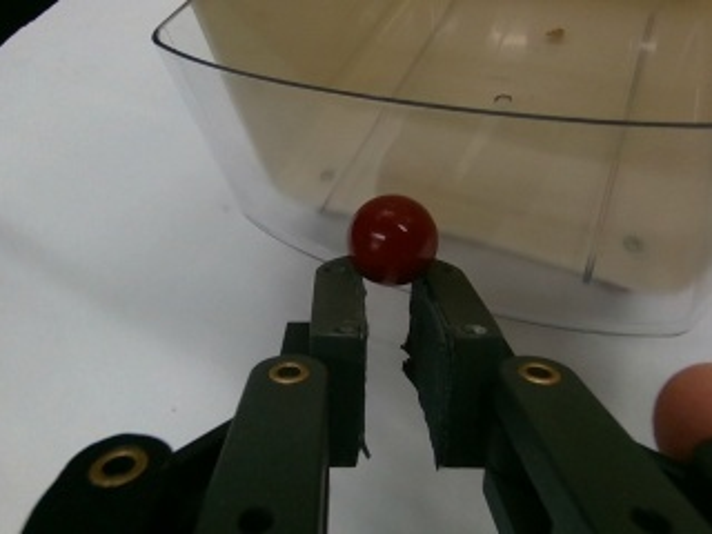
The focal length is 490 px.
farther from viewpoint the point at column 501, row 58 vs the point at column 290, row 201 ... the point at column 501, row 58
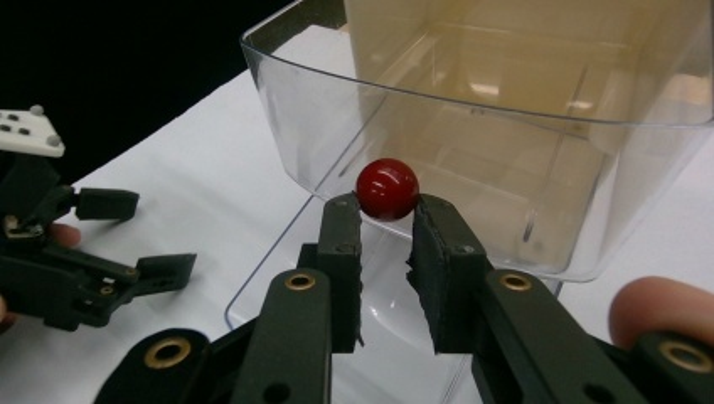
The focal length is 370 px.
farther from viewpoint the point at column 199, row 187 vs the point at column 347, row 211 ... the point at column 199, row 187
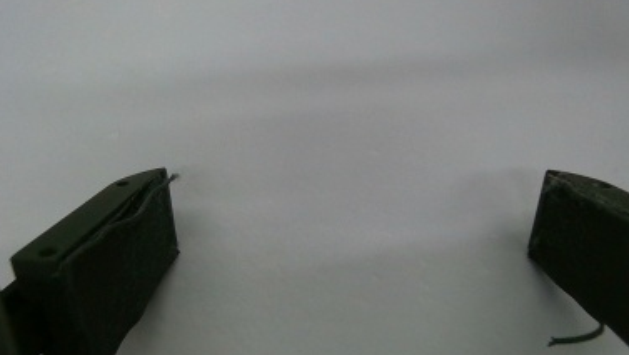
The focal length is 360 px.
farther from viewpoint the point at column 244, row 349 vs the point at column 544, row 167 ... the point at column 544, row 167
